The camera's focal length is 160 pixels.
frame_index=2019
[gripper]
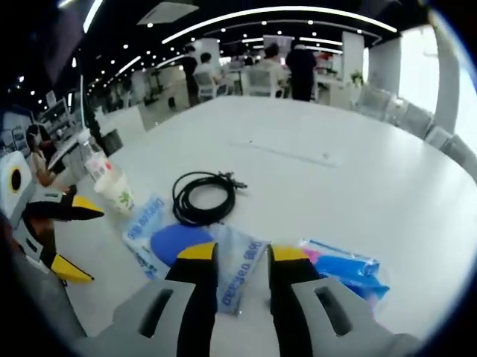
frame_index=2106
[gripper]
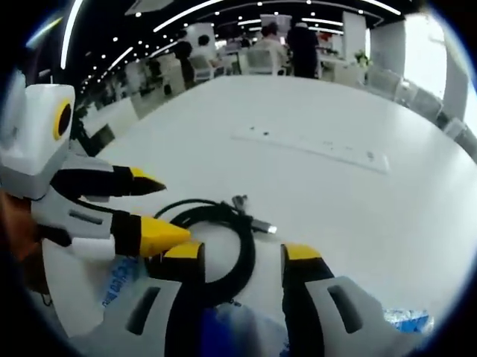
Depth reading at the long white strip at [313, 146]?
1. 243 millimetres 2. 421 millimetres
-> 1.
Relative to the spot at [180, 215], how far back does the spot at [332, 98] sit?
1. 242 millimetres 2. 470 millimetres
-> 1.
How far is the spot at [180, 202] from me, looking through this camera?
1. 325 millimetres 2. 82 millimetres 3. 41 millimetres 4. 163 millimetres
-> 4.
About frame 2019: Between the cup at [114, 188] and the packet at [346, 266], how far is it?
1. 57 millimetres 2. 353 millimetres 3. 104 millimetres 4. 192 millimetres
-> 2.
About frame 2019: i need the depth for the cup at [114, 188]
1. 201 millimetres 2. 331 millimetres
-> 1.
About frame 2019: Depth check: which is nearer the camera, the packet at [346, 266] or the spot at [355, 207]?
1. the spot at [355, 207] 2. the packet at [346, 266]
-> 2.
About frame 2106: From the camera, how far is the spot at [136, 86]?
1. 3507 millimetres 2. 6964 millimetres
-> 1.
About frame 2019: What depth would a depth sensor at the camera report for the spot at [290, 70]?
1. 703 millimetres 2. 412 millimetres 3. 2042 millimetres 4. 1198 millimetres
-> 3.
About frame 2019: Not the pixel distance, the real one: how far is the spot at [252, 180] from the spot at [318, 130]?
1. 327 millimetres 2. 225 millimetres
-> 1.
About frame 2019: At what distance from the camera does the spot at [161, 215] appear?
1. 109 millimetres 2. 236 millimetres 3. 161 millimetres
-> 2.
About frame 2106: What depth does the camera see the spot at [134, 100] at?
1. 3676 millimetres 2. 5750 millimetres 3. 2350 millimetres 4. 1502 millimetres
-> 1.
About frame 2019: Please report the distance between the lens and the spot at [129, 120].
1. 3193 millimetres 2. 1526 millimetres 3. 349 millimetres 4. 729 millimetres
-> 2.
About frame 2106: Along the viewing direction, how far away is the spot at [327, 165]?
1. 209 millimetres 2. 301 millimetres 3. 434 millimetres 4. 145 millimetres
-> 1.
